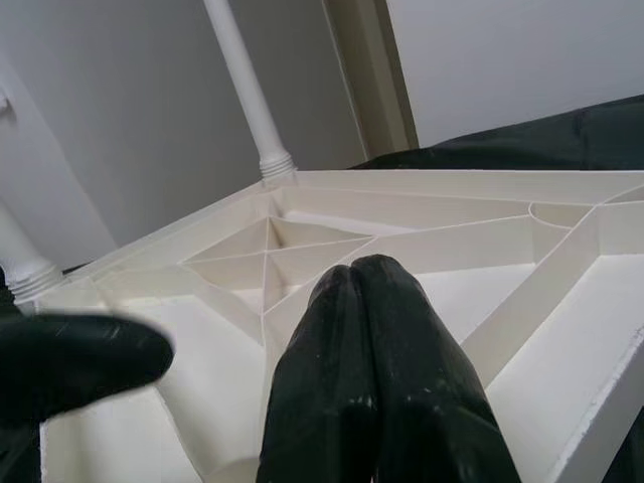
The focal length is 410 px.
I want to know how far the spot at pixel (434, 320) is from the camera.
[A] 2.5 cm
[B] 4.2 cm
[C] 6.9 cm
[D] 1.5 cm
C
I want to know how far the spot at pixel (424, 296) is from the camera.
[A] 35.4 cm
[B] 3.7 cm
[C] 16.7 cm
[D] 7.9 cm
D
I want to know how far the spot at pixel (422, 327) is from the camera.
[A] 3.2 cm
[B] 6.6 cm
B
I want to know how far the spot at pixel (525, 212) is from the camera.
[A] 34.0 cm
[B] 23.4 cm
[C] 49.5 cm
B
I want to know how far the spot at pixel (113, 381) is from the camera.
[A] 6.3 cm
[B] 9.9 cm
B
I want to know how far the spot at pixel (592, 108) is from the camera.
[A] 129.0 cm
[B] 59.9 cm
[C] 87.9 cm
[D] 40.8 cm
D
